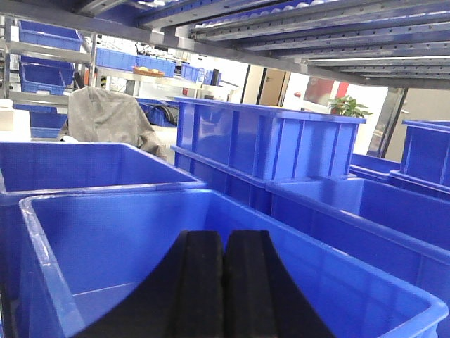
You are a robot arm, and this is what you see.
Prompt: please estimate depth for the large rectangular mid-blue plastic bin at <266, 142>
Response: About 768 millimetres.

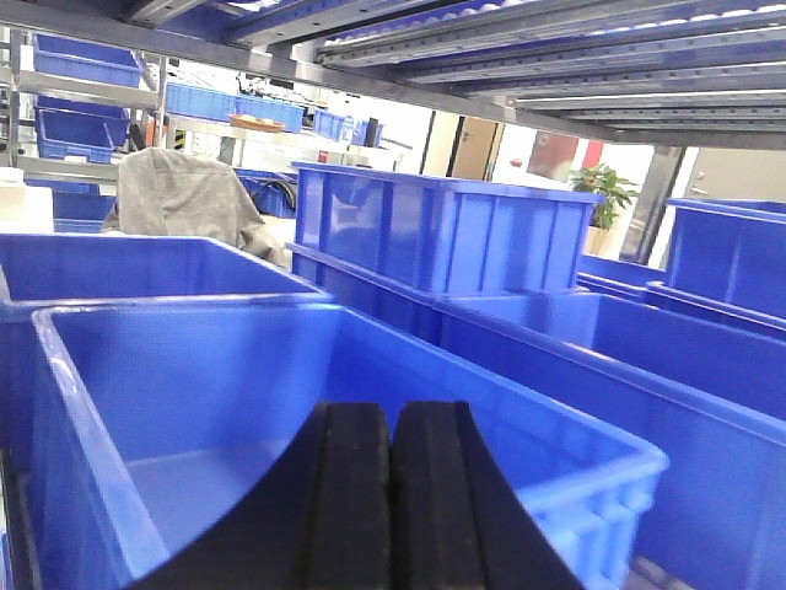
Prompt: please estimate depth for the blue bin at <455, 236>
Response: About 833 millimetres.

